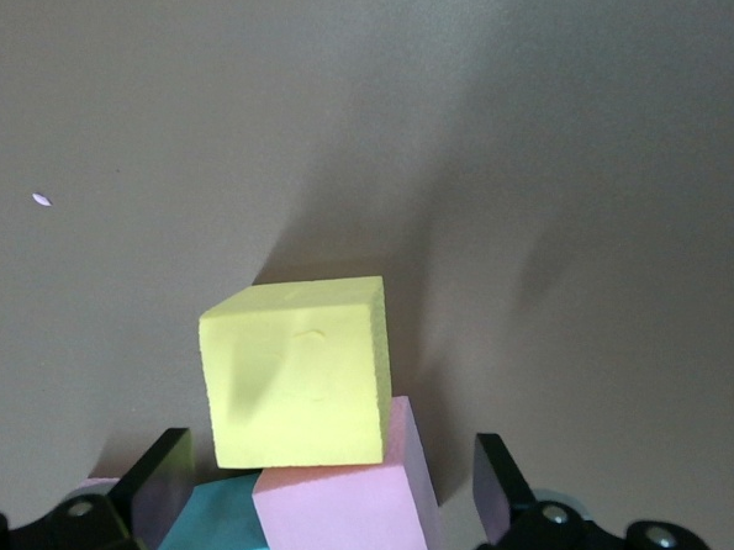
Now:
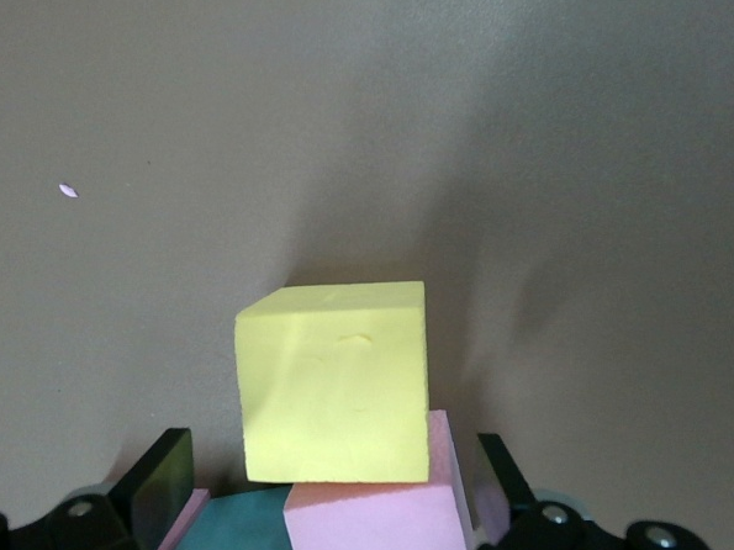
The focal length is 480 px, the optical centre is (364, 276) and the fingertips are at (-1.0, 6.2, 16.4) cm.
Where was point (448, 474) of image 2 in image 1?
[402, 455]
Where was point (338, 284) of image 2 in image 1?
[303, 281]
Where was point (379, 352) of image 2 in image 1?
[332, 346]
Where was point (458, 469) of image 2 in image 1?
[419, 450]
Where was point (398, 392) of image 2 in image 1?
[351, 382]
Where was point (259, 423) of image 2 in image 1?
[226, 414]
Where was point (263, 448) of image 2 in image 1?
[230, 437]
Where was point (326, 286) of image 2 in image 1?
[290, 284]
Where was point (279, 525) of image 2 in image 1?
[251, 508]
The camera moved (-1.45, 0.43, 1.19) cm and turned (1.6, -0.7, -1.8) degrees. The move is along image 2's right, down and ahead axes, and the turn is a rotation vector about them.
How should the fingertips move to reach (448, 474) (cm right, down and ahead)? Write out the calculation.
Match in image 1: (402, 455)
Lens distortion: small
Without the rotation = (402, 455) rotated by (-1.6, 0.7, 1.8) degrees = (402, 472)
Disparity in x = 402 - 448 = -46 px
Pixels from centre = 402 - 364 = 38 px
Depth = (focal length * move right - pixels from centre * move ahead) / disparity = (480 * (-1.45) - 38 * 1.19) / (-46) = (-696 - 45.22) / (-46) = -741.22 / (-46) = 16.1 cm
Right of the camera = (x - centre x) * depth / focal length = (448 - 364) * 16.1 / 480 = 2.8 cm
Down from the camera = (y - centre y) * depth / focal length = (474 - 276) * 16.1 / 480 = 6.6 cm
Offset = (right, down, depth) - fingertips = (2.8, 6.6, 16.1) - (-1.0, 6.2, 16.4) = (3.8, 0.4, -0.3) cm
Between the fingers? maybe
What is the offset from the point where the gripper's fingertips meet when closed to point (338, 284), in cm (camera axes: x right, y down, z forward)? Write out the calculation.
Match in image 1: (303, 281)
Lens distortion: small
Without the rotation = (303, 281) rotated by (-1.6, 0.7, 1.8) degrees = (309, 293)
Disparity in x = 309 - 338 = -29 px
Pixels from centre = 309 - 364 = -55 px
Depth = (focal length * move right - pixels from centre * move ahead) / disparity = (480 * (-1.45) - (-55) * 1.19) / (-29) = (-696 - (-65.45)) / (-29) = -630.55 / (-29) = 21.7 cm
Right of the camera = (x - centre x) * depth / focal length = (338 - 364) * 21.7 / 480 = -1.2 cm
Down from the camera = (y - centre y) * depth / focal length = (284 - 276) * 21.7 / 480 = 0.4 cm
Offset = (right, down, depth) - fingertips = (-1.2, 0.4, 21.7) - (-1.0, 6.2, 16.4) = (-0.2, -5.8, 5.3) cm
Between the fingers? no
